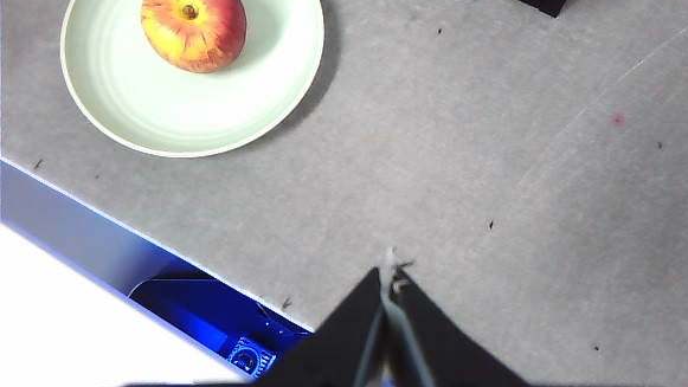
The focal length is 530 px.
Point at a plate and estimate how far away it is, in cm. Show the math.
Location: (249, 62)
Endpoints: (60, 38), (323, 38)
Size in pixels = 323 − 60 = 263 px
True size ≈ 19.6 cm
Depth = focal length × true size ÷ size in pixels = 530 × 19.6 ÷ 263 = 39.5 cm
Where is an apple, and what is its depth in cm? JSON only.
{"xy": [193, 18], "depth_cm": 37.1}
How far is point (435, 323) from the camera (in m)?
0.099
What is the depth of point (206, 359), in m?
0.376
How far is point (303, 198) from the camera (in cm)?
40.6
